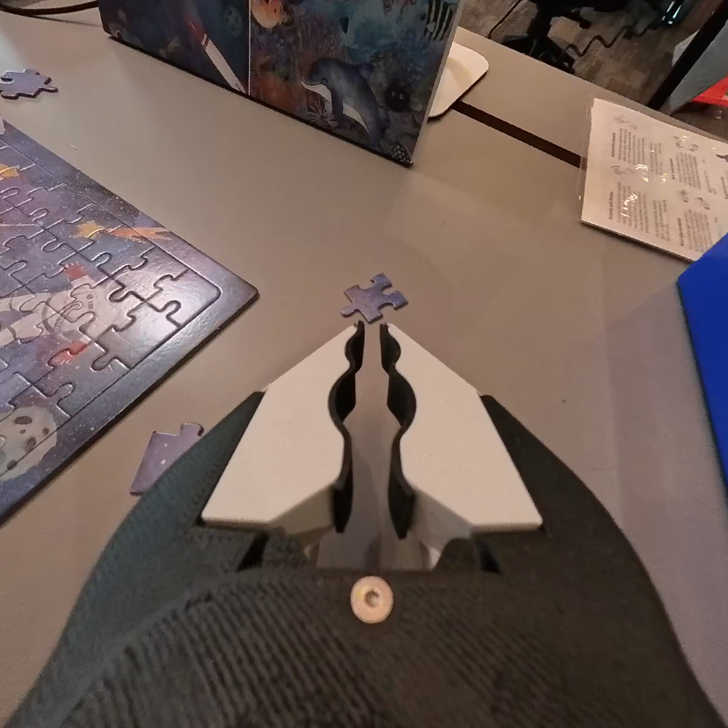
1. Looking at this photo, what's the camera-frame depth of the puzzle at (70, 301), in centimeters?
19.2 cm.
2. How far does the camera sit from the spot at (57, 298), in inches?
7.6 in.
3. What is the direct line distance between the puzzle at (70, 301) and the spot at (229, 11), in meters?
0.248 m.
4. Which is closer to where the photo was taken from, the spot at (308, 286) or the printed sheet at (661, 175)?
The spot at (308, 286).
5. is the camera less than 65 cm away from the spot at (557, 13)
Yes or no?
No.
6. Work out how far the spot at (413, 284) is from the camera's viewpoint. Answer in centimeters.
22.4 cm.
